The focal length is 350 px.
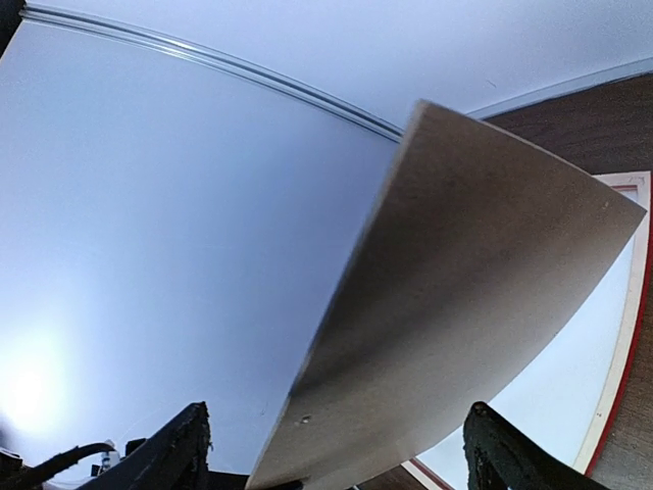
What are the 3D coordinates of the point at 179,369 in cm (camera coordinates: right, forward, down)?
(-30.1, 60.9, 24.9)

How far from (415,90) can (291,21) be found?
25.2 cm

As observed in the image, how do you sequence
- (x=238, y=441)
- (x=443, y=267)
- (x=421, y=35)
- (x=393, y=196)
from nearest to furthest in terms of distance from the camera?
1. (x=393, y=196)
2. (x=443, y=267)
3. (x=421, y=35)
4. (x=238, y=441)

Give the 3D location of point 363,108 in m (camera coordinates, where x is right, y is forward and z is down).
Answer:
(0.070, 0.708, -0.289)

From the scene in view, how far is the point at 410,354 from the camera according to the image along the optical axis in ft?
0.38

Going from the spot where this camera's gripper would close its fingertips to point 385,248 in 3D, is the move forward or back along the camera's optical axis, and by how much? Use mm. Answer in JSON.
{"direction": "back", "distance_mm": 21}

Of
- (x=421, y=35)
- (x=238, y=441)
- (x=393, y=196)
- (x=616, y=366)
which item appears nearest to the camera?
(x=393, y=196)

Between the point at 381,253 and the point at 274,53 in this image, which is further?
the point at 274,53

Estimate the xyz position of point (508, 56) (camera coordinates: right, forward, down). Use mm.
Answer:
(251, 398, -264)

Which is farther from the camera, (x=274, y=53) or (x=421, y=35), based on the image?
(x=274, y=53)

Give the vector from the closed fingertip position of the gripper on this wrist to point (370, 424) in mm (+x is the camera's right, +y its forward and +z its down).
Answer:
(18, 67, 37)

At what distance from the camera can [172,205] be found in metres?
0.60

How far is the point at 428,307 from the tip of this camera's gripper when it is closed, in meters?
0.04

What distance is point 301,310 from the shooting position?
70.7 cm

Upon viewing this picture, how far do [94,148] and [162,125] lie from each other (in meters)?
0.14

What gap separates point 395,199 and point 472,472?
0.274 feet

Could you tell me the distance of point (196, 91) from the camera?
60.6cm

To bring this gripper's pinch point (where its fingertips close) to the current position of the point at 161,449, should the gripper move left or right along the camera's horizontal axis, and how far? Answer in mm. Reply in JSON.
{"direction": "left", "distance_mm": 42}

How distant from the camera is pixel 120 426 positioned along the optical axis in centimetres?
55.6

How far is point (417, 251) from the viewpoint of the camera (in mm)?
77

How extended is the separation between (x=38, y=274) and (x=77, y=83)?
14.93 inches

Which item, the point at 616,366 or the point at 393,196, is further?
the point at 616,366

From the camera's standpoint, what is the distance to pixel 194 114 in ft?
1.99

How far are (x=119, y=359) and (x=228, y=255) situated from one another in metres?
0.31

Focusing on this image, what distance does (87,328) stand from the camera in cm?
53.5

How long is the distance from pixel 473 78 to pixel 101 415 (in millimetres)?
936

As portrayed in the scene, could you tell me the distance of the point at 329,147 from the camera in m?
0.72
